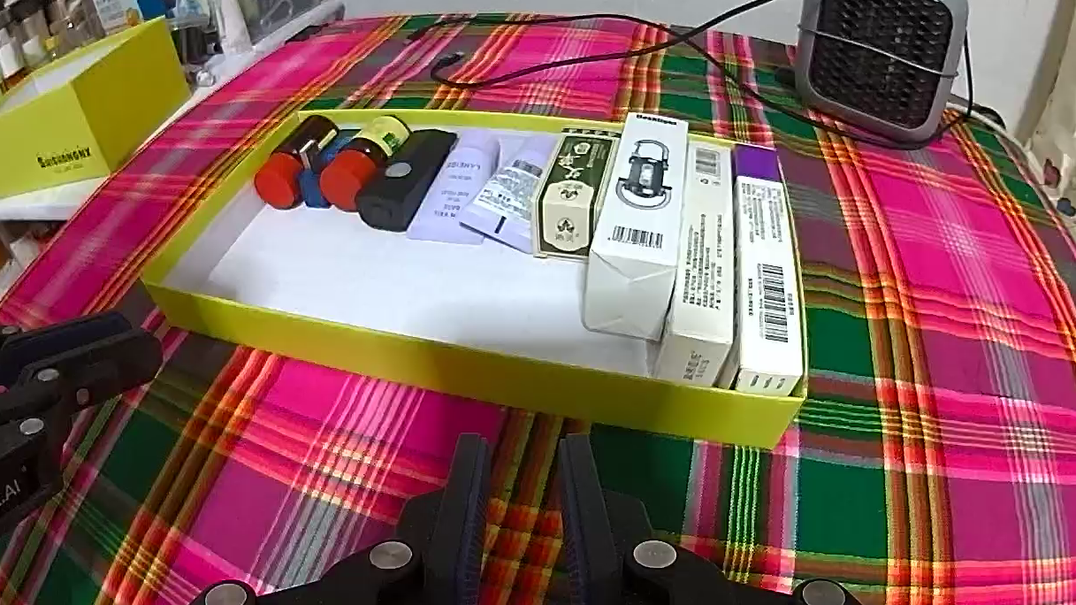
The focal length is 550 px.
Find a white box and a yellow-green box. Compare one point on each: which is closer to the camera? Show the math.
White box: pixel (633, 260), depth ≈ 18.1 cm
Yellow-green box: pixel (83, 112), depth ≈ 31.9 cm
Comparison: 18.1 < 31.9
Closer: white box
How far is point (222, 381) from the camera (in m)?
0.212
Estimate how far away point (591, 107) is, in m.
0.351
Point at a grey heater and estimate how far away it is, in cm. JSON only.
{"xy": [879, 32], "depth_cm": 27.4}
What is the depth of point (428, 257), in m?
0.252
